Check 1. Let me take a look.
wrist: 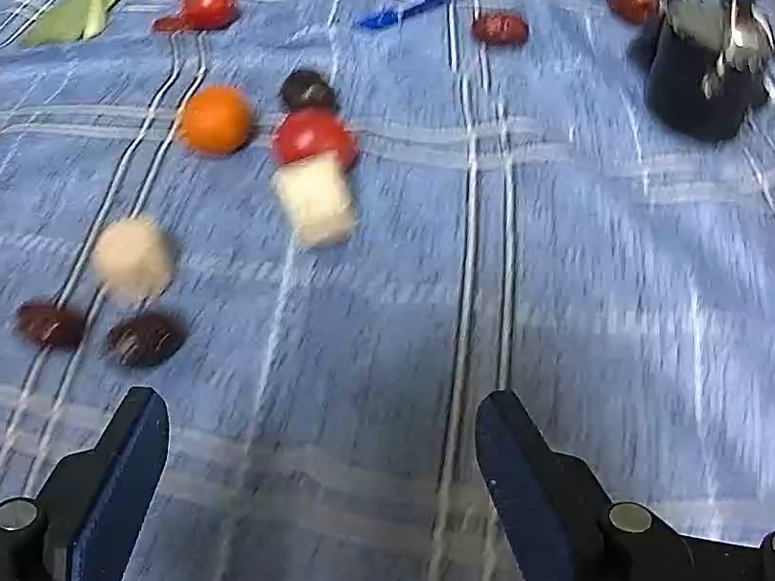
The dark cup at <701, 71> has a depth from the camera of 21.2 cm.
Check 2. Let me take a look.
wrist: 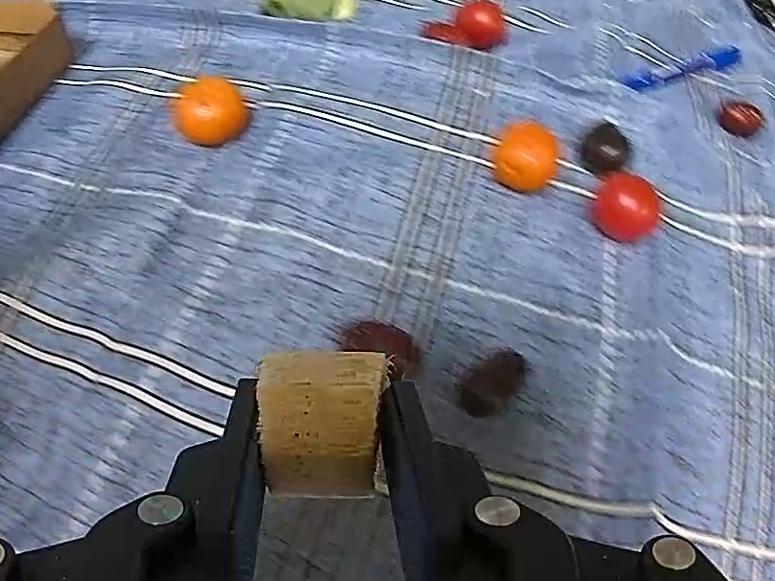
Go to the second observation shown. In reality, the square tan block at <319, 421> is 2.2 cm wide.
